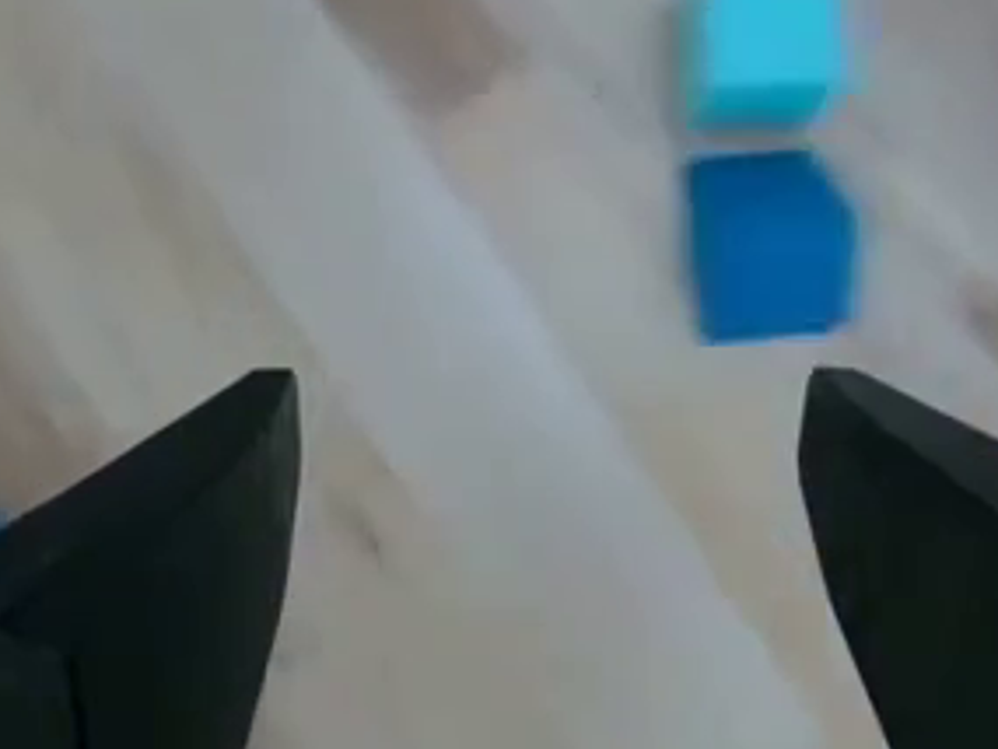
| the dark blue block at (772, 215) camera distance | 24.3 centimetres. |
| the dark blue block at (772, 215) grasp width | 3.5 centimetres. |
